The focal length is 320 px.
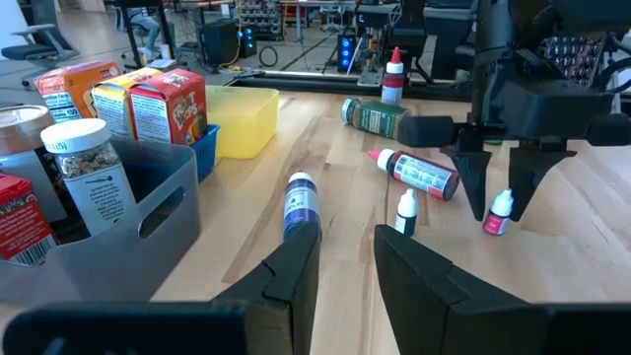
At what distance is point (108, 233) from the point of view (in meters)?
0.209

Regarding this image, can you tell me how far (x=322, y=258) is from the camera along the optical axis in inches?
10.90

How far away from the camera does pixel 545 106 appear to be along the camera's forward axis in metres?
0.228

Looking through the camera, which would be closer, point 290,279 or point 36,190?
point 290,279

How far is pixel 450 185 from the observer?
34.6cm

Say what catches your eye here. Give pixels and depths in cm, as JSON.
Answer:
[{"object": "green-labelled jar", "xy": [383, 116], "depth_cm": 50.0}, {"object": "red-capped bottle", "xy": [414, 171], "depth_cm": 36.7}, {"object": "blue-labelled bottle", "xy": [301, 203], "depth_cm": 30.2}, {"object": "spice jar", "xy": [87, 172], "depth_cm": 26.1}]

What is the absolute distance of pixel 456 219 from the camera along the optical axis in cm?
31.6

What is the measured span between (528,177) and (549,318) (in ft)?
0.967

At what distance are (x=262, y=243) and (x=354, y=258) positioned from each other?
0.277 ft

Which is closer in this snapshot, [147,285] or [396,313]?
[396,313]

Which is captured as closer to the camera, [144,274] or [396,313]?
[396,313]

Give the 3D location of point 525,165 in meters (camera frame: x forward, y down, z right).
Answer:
(0.281, -0.012, 0.185)

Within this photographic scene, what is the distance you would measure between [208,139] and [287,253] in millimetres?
340

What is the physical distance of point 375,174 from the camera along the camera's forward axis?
38.2 cm

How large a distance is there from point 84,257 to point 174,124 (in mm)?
169

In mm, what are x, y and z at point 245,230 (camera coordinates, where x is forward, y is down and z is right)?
(306, 49, -69)

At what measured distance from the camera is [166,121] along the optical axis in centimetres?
32.6

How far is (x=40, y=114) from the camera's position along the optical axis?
11.78 inches
